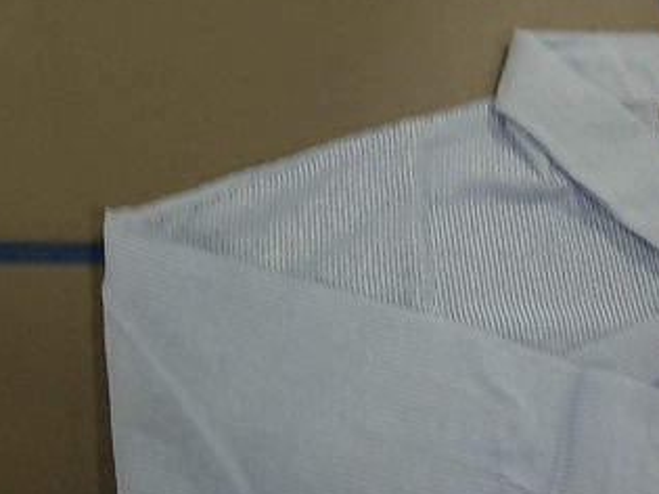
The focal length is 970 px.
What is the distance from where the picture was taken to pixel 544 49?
467 mm

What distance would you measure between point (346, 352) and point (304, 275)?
0.123 feet

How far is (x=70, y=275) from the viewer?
41.2 centimetres

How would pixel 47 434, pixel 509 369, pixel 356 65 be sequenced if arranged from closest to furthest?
pixel 47 434
pixel 509 369
pixel 356 65

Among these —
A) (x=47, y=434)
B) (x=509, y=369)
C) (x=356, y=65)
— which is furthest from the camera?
(x=356, y=65)

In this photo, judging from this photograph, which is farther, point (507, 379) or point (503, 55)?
point (503, 55)

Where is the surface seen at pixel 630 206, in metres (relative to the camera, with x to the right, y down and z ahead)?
(0.137, -0.019, 0.445)

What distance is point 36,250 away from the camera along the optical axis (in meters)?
0.41

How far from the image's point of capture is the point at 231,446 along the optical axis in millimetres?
397

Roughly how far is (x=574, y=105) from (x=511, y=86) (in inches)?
1.23

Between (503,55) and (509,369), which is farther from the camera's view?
(503,55)

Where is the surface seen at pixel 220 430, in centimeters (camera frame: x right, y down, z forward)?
(-4.4, 7.4, 39.8)

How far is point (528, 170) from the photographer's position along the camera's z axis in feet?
1.47

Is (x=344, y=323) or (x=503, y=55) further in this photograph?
(x=503, y=55)

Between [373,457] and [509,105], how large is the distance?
0.568 ft

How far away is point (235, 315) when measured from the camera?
411 millimetres

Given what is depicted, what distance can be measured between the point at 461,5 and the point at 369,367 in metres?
0.19

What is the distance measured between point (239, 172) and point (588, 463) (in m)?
0.19

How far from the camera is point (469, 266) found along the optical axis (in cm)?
43.0

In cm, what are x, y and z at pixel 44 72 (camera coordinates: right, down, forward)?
(-12.9, -7.9, 43.5)

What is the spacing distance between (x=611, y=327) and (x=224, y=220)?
17.5cm

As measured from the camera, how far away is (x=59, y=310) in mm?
407

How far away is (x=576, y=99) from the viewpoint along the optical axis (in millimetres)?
461
